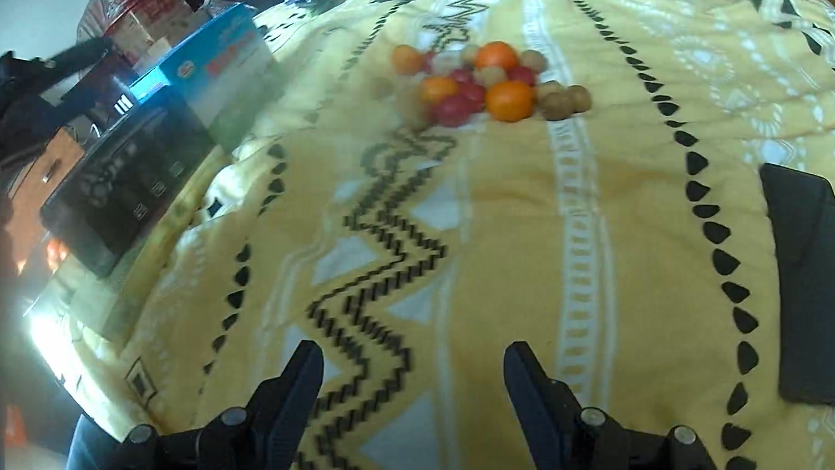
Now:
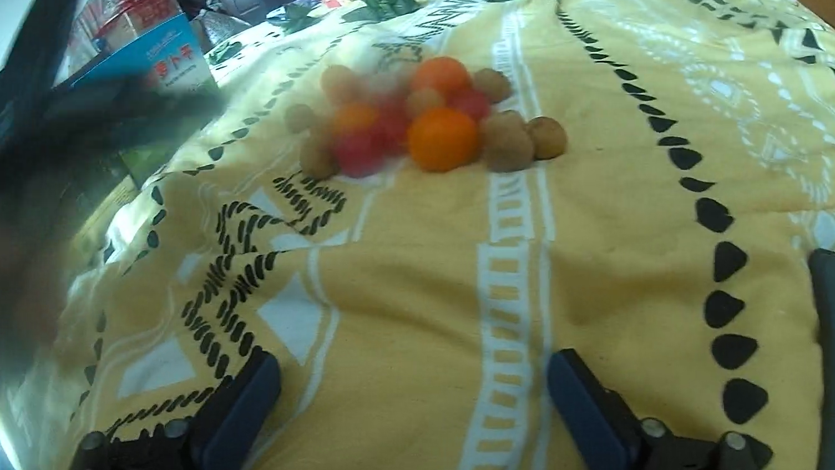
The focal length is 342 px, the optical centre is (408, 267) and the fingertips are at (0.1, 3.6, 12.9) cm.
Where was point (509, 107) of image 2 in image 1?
[549, 77]
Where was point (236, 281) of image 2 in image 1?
[391, 195]
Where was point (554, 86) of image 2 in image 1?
[578, 61]
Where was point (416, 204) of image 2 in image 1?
[506, 141]
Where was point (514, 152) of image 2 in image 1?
[560, 108]
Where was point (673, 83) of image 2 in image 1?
[664, 54]
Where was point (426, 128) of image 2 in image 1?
[498, 95]
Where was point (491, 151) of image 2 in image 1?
[544, 108]
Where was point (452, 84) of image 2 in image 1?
[508, 63]
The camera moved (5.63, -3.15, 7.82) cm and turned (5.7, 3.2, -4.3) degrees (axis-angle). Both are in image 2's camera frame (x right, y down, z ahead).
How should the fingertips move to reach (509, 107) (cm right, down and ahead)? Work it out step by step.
In image 1: (549, 77)
Lens distortion: too large to triangulate
Depth ≈ 18.3 cm
Right of the camera ≈ 6.1 cm
Down from the camera ≈ -9.6 cm
From the fingertips = (right, down, depth) − fingertips = (6.1, -9.6, 18.3) − (0.1, 3.6, 12.9) = (6.0, -13.2, 5.4) cm
If I closed now, would that point be between the fingertips? no
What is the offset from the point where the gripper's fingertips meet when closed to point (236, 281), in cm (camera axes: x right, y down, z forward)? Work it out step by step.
In image 1: (391, 195)
Lens distortion: too large to triangulate
Depth ≈ 13.3 cm
Right of the camera ≈ -7.4 cm
Down from the camera ≈ 0.6 cm
From the fingertips = (right, down, depth) − fingertips = (-7.4, 0.6, 13.3) − (0.1, 3.6, 12.9) = (-7.5, -3.0, 0.4) cm
If I closed now, would that point be between the fingertips? no
